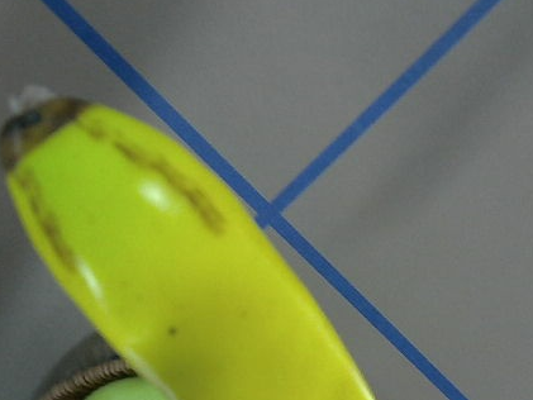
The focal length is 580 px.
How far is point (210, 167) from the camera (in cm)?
37.3
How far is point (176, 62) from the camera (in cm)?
35.2
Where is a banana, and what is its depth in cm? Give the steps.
Location: (150, 242)
Edge pixels: (147, 379), (285, 264)
Size in pixels = √((285 - 147)² + (379 - 264)²) = 180 px
Actual size ≈ 3.8 cm
Depth = focal length × actual size / size in pixels = 580 × 3.8 / 180 = 12.2 cm
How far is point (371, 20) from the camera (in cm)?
35.7
